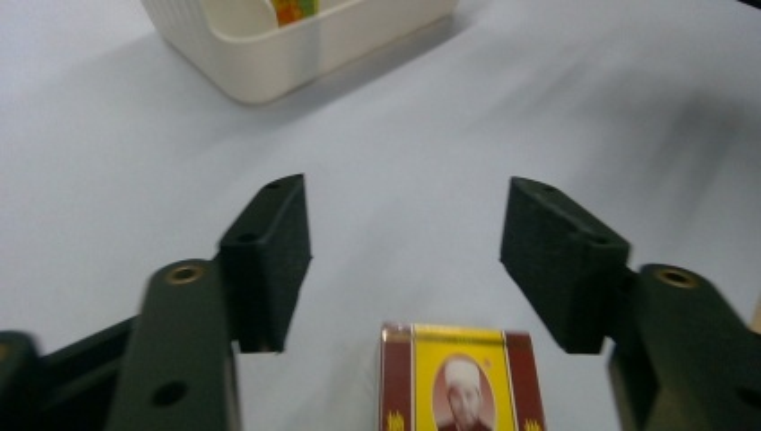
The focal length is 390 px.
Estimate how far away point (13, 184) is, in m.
0.20
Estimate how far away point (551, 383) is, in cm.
16.6
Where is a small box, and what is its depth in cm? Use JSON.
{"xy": [458, 372], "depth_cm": 14.2}
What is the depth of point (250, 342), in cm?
8.5
